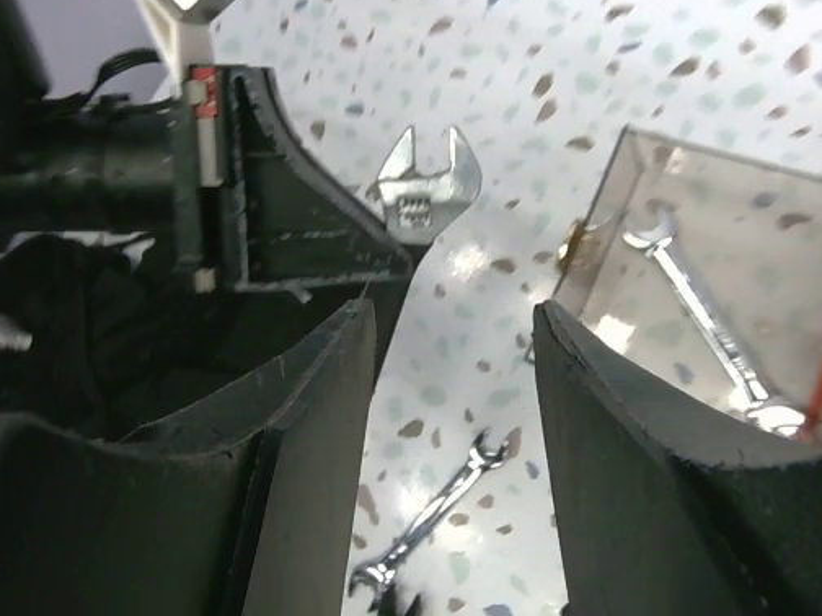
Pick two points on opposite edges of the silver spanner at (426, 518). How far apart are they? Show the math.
Real size ≈ 12.4 cm
Endpoints: (368, 586), (487, 449)
Size in pixels = √((487 - 368)² + (586 - 449)²) = 181 px
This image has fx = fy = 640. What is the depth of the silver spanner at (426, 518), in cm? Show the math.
Distance = focal length · real size / size in pixels = 640 · 12.4 / 181 = 43.8 cm
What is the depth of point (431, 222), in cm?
30.5
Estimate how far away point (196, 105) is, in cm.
25.8
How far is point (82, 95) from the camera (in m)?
0.281
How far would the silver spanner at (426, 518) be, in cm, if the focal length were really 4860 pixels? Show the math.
Distance = focal length · real size / size in pixels = 4860 · 12.4 / 181 = 333.0 cm
